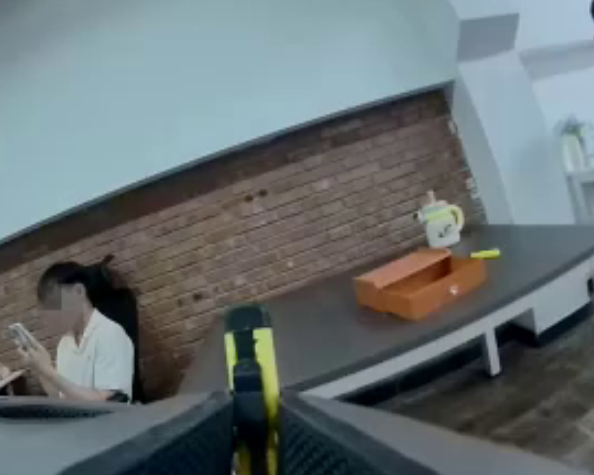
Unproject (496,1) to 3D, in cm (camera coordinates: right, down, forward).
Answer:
(97.9, -110.6, 128.4)

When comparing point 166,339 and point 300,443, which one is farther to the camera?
point 166,339

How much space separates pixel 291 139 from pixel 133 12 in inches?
38.62

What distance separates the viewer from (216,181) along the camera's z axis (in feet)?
4.81

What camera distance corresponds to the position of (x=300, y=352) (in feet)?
2.41

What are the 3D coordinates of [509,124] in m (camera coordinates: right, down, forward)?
(1.044, -0.541, 1.462)

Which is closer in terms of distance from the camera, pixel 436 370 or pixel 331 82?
pixel 331 82

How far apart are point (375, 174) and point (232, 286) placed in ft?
2.80

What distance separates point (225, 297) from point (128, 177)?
2.274ft

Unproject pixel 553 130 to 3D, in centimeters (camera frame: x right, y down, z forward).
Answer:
(153.3, -61.6, 170.4)

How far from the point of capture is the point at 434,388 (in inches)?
60.22

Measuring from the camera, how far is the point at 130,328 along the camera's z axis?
1.19m

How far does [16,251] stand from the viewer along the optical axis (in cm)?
132.9

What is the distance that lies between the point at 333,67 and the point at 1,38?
67.74 inches

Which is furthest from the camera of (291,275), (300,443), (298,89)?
(291,275)

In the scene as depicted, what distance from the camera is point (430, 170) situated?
1.61 m

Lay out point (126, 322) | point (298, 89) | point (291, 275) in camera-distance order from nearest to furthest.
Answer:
point (126, 322)
point (298, 89)
point (291, 275)

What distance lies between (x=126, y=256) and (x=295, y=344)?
102.0cm

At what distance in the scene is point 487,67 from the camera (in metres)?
1.45

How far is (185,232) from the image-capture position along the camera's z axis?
145.1 cm

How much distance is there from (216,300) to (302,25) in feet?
4.36

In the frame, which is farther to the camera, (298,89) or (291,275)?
(291,275)

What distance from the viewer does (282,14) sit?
1.36 metres
